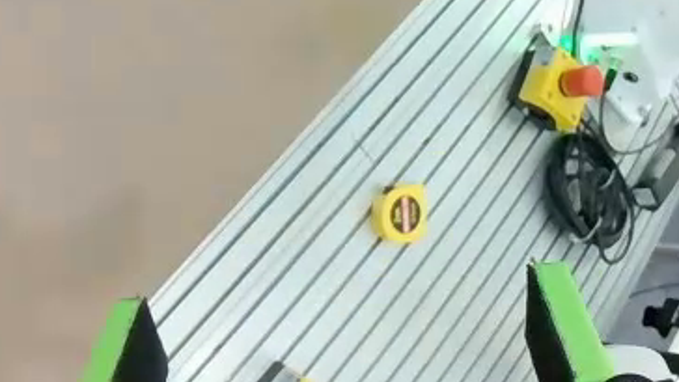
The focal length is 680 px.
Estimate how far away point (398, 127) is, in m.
0.723
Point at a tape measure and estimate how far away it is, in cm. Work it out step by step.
Pixel: (398, 211)
Edges: (399, 185), (399, 243)
Span in the image = 243 - 185 = 58 px
True span ≈ 6.0 cm
Depth = focal length × true span / span in the image = 680 × 6.0 / 58 = 70.3 cm
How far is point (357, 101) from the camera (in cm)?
69.7
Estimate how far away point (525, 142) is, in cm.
82.8
